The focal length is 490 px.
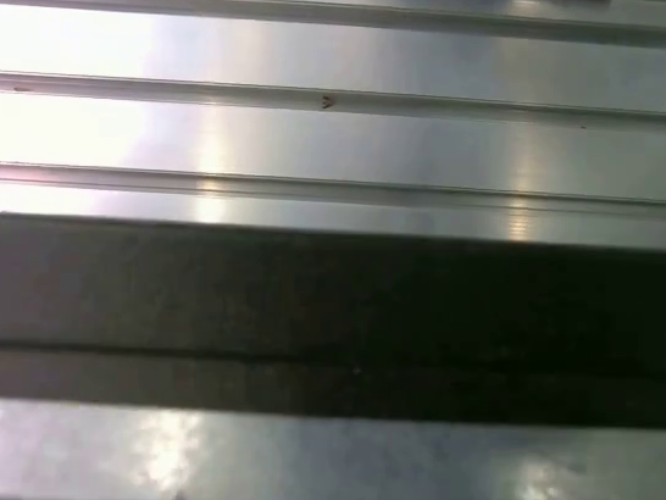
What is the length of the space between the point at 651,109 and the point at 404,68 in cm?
11.1

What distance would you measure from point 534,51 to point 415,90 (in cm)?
5.7

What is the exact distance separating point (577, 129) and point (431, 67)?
0.070m

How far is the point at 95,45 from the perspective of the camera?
211 millimetres

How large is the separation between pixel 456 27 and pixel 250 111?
99 millimetres

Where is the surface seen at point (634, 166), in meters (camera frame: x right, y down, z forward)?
(0.132, -0.037, 0.205)

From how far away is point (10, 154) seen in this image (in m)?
0.208

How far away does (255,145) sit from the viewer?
209 mm

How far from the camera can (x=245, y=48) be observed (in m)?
0.211

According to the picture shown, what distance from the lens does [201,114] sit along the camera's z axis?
21.1 cm

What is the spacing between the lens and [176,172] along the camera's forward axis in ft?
0.682

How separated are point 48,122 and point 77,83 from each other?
21 mm

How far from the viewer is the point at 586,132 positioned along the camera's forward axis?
0.681 feet

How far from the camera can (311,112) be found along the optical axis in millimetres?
210

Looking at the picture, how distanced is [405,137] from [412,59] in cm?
3.5

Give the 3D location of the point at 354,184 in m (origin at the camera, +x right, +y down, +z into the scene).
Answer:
(0.009, -0.028, 0.208)

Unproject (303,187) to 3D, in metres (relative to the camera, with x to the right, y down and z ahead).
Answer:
(-0.013, -0.027, 0.208)

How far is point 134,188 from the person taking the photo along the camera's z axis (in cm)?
20.9
